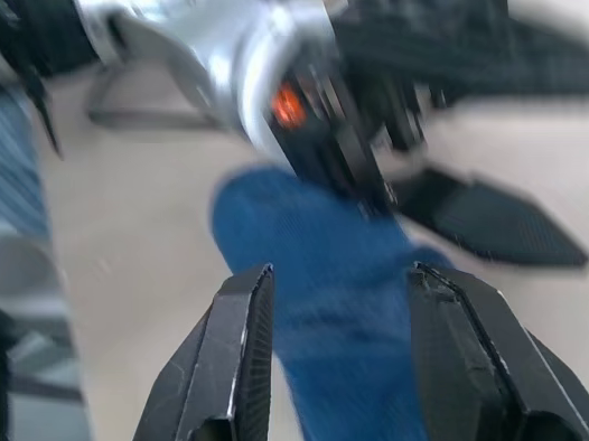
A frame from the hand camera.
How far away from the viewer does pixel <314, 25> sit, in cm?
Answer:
15.3 centimetres.
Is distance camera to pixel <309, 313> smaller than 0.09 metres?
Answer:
No.
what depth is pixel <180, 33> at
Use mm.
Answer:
184 millimetres.
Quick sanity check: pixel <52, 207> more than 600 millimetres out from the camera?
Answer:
No.
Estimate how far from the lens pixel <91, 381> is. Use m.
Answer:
0.194 metres.
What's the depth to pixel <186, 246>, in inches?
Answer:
8.6 inches.
